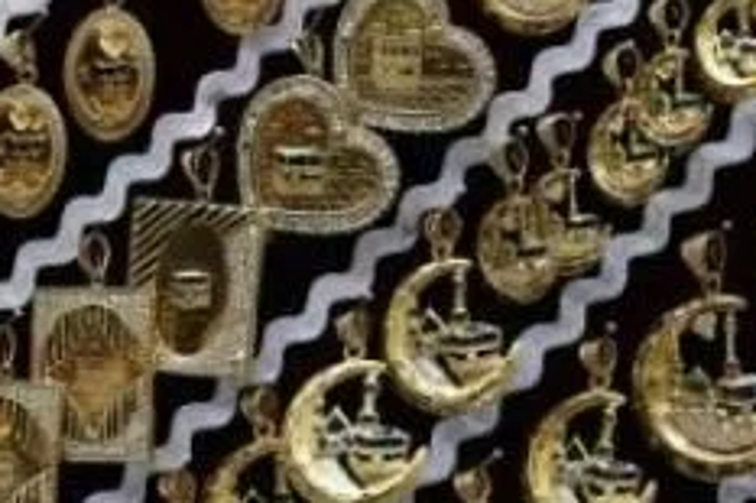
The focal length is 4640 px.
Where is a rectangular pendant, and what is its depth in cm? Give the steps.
Pixel: (199, 283)
Edge pixels: (183, 202), (215, 378)
Span in the image = √((215 - 183)² + (378 - 202)²) = 179 px
Actual span ≈ 4.1 cm
Distance = focal length × actual span / span in the image = 4640 × 4.1 / 179 = 106.3 cm
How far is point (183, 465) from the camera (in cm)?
107.6
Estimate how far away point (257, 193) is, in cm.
106.2
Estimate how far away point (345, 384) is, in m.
1.079
